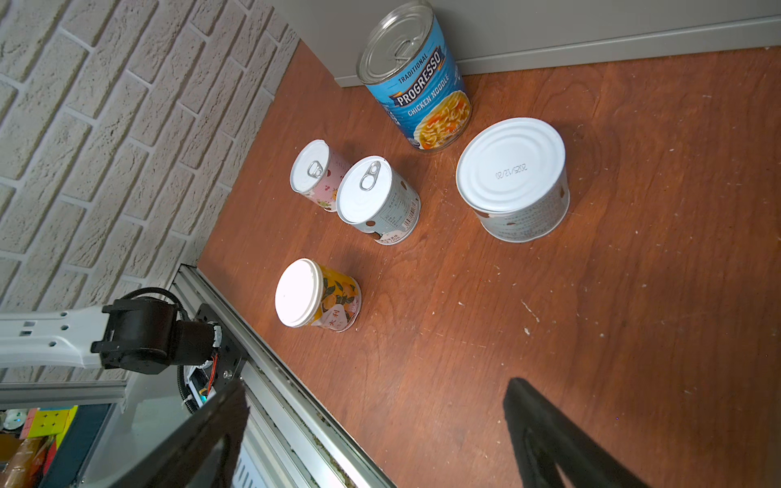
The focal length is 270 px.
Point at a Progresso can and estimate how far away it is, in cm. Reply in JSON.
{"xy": [408, 70], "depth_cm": 24.1}
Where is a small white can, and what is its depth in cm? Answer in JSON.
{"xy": [378, 202], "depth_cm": 27.3}
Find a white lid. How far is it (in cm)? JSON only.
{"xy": [519, 141], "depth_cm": 20.7}
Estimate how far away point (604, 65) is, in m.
0.248
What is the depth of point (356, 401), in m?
0.288
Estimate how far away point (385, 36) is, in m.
0.275
